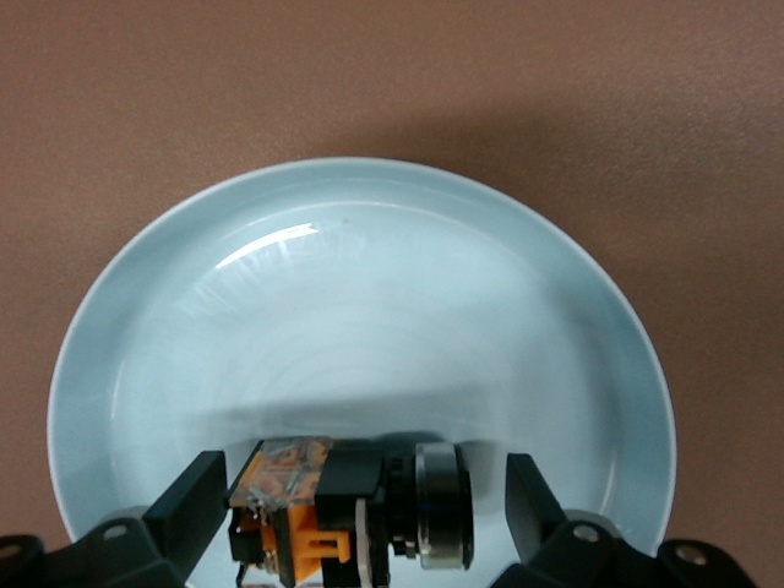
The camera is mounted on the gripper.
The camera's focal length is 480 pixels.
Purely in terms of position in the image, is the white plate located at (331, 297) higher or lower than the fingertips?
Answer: higher
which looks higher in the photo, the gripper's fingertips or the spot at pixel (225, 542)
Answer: the gripper's fingertips
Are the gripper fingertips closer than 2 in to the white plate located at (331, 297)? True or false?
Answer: false
